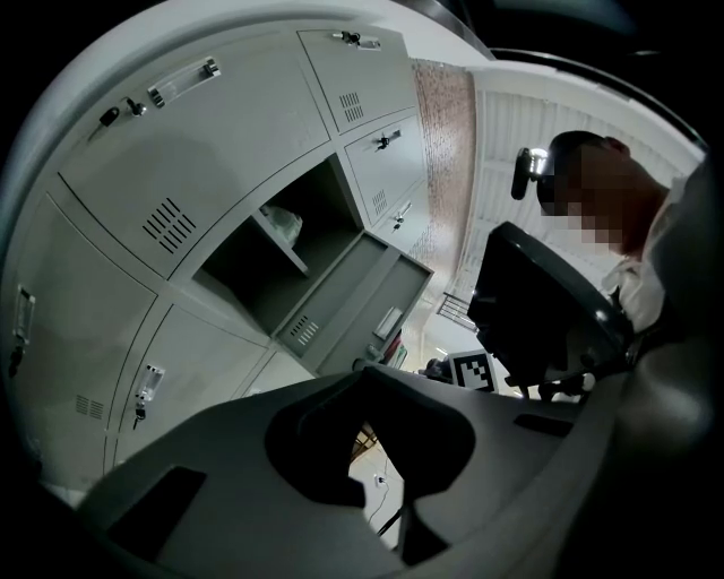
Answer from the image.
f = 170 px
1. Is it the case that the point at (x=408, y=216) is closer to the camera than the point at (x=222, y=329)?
nope
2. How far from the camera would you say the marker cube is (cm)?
18.3 centimeters from the camera.
